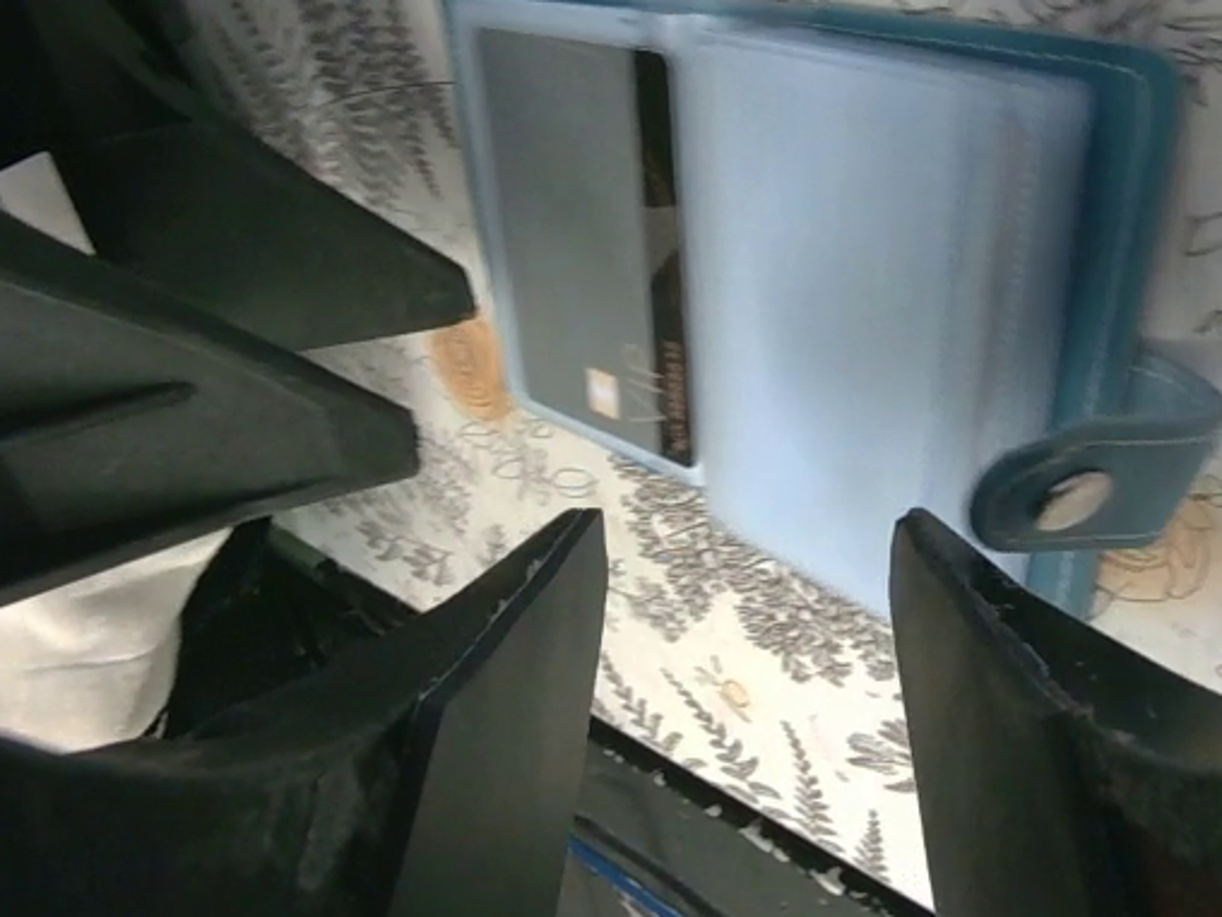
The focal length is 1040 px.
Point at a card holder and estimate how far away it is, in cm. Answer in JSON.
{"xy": [821, 200], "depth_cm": 16.0}
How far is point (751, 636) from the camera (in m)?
0.24
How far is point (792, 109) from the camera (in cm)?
15.7
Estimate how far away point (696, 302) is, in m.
0.20
